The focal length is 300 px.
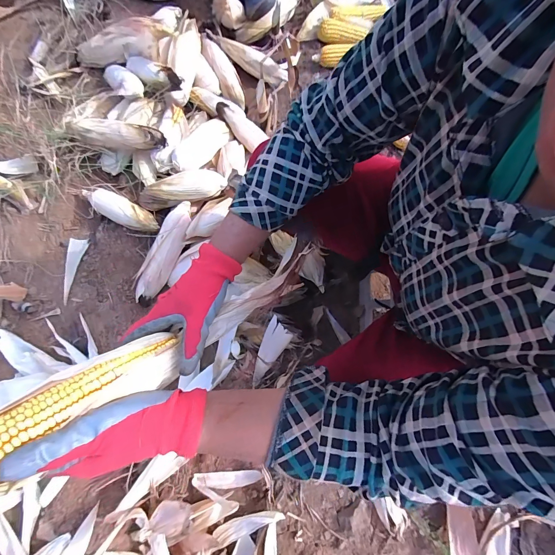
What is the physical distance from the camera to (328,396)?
1.000 feet

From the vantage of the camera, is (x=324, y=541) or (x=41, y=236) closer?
(x=324, y=541)

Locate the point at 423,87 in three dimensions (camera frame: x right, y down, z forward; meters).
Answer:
(0.126, -0.164, 0.260)

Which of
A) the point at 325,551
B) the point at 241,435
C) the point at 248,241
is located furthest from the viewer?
the point at 325,551

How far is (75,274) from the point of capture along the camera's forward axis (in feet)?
2.61

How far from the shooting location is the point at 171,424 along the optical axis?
260 mm

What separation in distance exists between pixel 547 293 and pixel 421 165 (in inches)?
6.61

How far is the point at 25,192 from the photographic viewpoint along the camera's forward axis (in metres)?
0.81

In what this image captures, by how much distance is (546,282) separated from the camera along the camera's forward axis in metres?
0.18

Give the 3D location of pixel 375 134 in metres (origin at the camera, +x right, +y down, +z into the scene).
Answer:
(0.104, -0.151, 0.318)

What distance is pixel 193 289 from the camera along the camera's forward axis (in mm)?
335

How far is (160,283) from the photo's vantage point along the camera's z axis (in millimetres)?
733

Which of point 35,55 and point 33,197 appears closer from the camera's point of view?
point 33,197

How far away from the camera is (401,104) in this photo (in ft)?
0.93

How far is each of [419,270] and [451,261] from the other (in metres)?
0.06

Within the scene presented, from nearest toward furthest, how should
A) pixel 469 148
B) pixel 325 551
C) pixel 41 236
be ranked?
1. pixel 469 148
2. pixel 325 551
3. pixel 41 236

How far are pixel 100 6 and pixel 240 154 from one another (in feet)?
2.29

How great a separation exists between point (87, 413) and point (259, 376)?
0.50 m

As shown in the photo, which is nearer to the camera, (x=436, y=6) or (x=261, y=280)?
(x=436, y=6)

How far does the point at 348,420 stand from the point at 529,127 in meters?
0.27

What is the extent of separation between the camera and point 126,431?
246 mm

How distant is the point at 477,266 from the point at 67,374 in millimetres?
360

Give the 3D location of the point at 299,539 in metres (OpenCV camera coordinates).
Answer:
(0.048, 0.565, 0.650)
